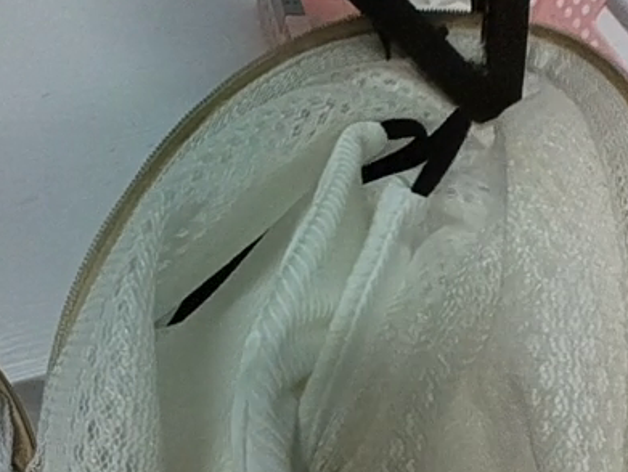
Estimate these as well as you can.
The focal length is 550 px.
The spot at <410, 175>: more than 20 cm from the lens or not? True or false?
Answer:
false
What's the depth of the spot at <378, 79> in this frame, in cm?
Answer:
Looks like 13.0 cm.
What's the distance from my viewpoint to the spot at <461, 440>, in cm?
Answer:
Close to 10.3 cm.
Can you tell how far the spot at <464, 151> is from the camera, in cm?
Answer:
Estimated at 13.2 cm.
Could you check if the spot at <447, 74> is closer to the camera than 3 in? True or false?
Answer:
false
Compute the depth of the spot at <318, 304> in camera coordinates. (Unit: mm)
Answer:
It's about 107 mm away.
